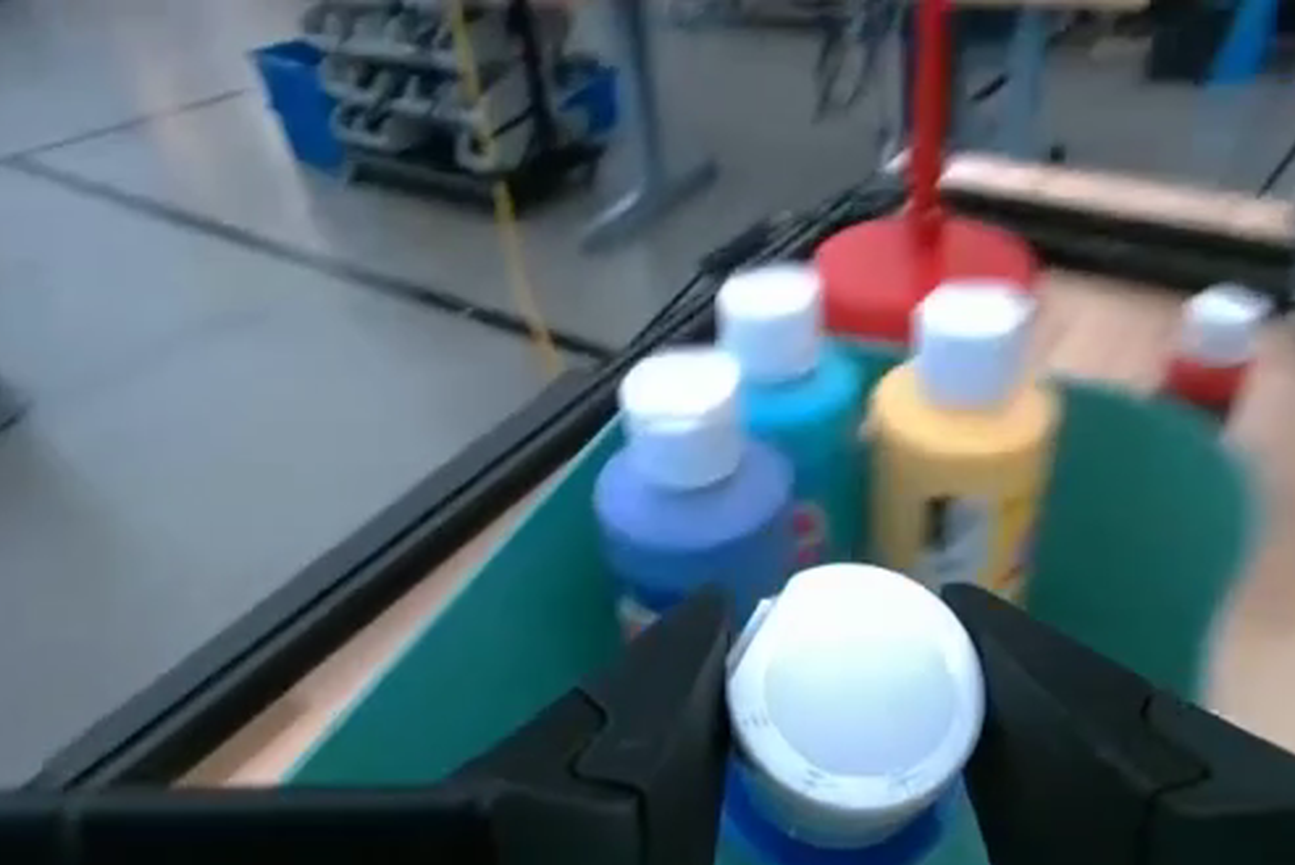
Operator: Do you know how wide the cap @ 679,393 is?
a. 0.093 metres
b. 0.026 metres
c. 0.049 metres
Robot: b. 0.026 metres
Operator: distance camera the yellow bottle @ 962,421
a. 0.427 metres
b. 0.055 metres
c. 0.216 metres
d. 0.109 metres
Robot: c. 0.216 metres
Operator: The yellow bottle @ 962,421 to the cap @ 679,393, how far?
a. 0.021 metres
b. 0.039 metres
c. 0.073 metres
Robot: c. 0.073 metres
